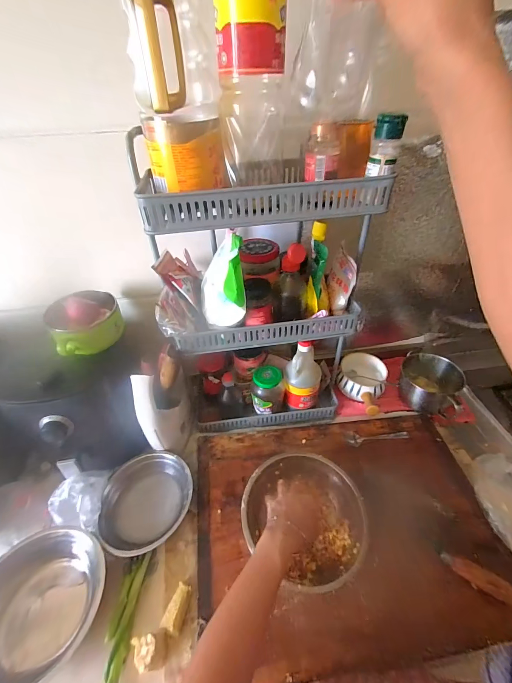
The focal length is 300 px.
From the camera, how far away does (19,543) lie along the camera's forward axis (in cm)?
53.0

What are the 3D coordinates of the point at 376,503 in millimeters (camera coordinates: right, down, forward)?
(233, 313, 576)

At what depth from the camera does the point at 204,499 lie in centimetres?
57.3

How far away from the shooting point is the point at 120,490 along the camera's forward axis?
606 mm

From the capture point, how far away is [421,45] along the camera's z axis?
0.178 meters

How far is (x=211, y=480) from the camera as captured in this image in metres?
0.604

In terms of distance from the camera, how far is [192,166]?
1.236 ft

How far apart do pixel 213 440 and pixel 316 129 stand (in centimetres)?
60.4

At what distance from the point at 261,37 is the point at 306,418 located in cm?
68.2

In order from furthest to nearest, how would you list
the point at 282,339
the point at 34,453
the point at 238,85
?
the point at 34,453 → the point at 282,339 → the point at 238,85

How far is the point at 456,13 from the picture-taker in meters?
0.166

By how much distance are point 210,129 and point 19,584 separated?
758 millimetres

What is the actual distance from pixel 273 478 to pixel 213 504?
123 millimetres

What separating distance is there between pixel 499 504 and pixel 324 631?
1.246 ft

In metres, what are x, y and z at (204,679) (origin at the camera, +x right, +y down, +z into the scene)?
(-0.048, 0.319, 0.281)

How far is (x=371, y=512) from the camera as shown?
0.565m

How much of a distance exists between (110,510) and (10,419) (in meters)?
0.286

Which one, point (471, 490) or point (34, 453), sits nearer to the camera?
point (471, 490)

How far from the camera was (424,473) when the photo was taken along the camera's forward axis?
61.1 cm

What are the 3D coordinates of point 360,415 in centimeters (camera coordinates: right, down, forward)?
(25.1, 17.8, 71.2)

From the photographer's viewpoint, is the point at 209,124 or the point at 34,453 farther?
the point at 34,453

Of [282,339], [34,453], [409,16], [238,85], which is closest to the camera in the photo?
[409,16]

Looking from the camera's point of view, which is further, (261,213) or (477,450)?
(477,450)
